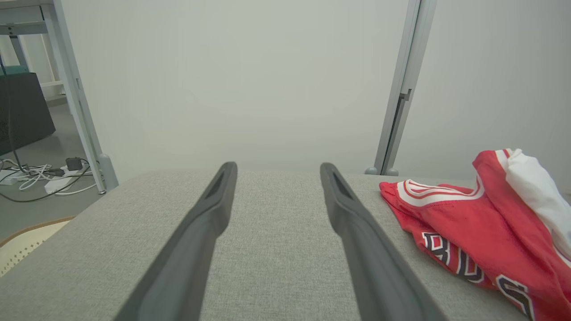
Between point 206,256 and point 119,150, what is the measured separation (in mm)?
915

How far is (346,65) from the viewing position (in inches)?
23.99

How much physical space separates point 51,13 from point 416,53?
1064 mm

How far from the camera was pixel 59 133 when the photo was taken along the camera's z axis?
1615 mm

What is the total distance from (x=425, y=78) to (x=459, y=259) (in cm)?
55.5

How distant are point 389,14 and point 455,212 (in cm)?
53.8

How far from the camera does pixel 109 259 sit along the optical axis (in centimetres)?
25.4

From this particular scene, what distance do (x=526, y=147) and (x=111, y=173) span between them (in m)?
1.447

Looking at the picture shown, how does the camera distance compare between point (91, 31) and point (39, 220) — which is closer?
point (91, 31)

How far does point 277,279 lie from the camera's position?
230mm

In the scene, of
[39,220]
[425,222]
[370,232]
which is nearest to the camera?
[370,232]

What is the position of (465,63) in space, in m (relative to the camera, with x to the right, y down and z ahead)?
(0.498, -0.255, 0.580)

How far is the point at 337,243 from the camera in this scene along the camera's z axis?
272mm

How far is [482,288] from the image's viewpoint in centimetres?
21.4

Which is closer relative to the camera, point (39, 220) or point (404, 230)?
point (404, 230)

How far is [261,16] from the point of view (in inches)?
22.48

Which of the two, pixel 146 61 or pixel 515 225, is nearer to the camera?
pixel 515 225

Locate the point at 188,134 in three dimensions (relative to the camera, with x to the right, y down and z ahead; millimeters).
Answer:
(-322, -74, 738)

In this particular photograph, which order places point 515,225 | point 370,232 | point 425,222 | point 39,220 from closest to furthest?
point 370,232 < point 515,225 < point 425,222 < point 39,220

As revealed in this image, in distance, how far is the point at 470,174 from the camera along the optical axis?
0.719 metres

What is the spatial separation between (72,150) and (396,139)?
181.3 centimetres

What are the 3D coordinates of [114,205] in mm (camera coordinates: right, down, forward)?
(-277, 80, 354)

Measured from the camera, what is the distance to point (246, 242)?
10.85 inches
